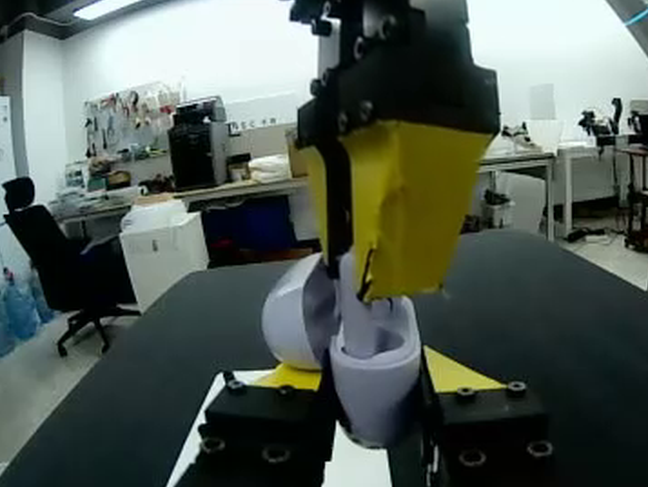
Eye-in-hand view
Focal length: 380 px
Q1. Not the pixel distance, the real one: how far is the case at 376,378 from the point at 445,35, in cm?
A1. ~7.6 centimeters

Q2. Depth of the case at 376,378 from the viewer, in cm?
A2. About 8.8 centimeters from the camera.

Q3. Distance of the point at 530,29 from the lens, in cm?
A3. Somewhere near 263.7 centimeters.

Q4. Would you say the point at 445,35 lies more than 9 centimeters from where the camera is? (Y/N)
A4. N.

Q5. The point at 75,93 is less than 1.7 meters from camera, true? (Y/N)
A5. N.

